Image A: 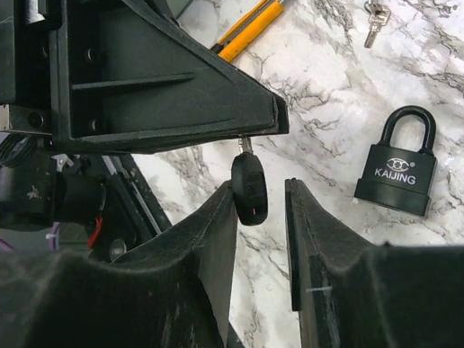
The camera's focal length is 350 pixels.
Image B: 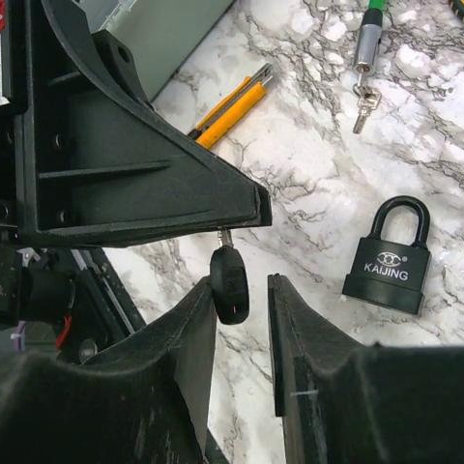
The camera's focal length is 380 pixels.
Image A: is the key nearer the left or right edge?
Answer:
right
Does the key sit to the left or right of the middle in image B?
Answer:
right
